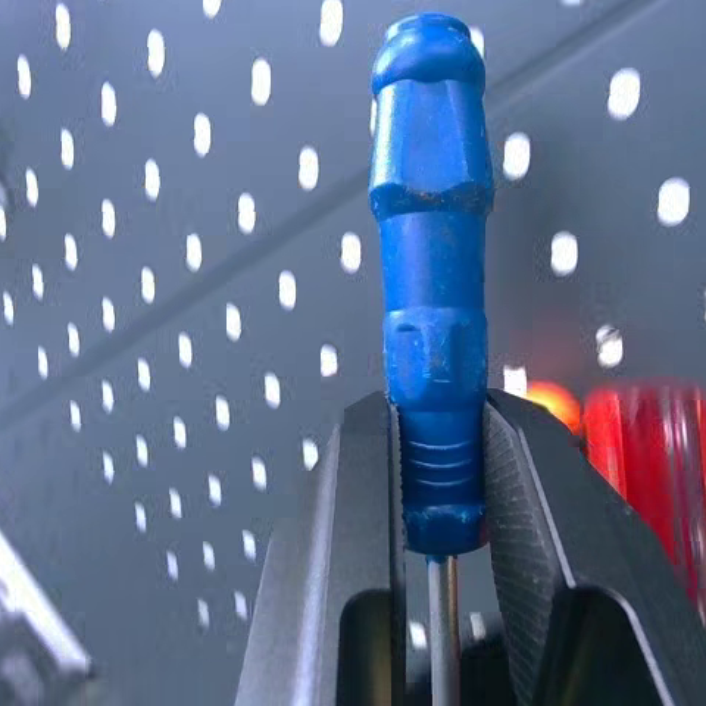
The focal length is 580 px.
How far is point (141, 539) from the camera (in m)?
0.223
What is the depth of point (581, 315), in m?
0.141
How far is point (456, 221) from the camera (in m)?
0.091
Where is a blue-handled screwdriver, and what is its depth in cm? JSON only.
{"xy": [431, 250], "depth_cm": 9.1}
